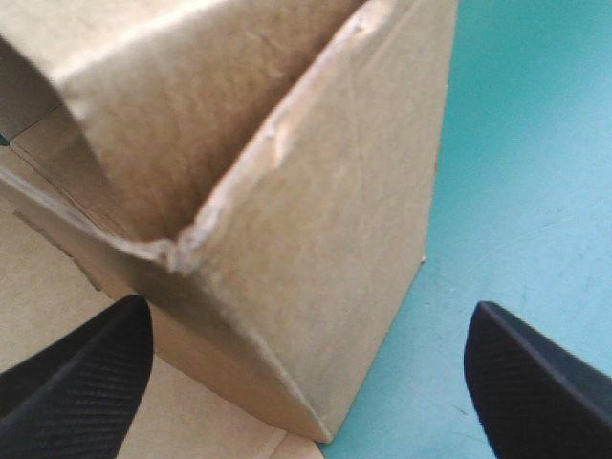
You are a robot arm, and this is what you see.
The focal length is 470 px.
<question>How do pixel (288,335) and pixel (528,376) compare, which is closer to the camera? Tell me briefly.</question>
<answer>Closer: pixel (528,376)</answer>
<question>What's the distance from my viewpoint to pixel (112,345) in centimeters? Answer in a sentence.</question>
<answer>It's about 9.8cm away.</answer>
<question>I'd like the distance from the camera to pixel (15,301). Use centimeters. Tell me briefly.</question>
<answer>Approximately 26.5cm.</answer>
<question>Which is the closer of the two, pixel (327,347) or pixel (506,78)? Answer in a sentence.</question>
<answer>That's pixel (327,347).</answer>
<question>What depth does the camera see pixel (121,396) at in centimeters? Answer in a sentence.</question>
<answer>Pixel (121,396) sits about 10.4cm away.</answer>
